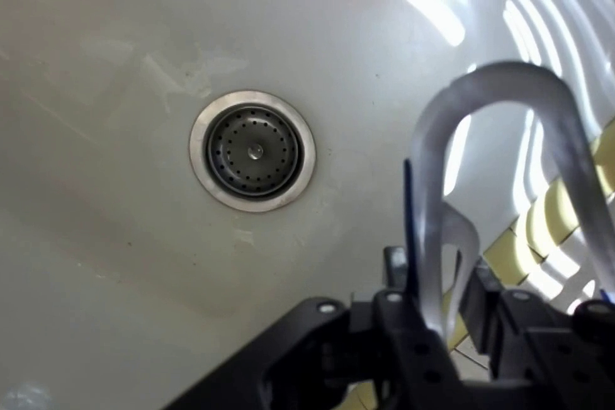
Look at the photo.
- How wide do my fingers need to spread to hold the drain at (253, 156)?
[A] 32 mm
[B] 59 mm
[C] 109 mm
[D] 202 mm
- C
- What's the camera's distance to the drain at (253, 156)?
[A] 230 mm
[B] 762 mm
[C] 1386 mm
[D] 419 mm
- D
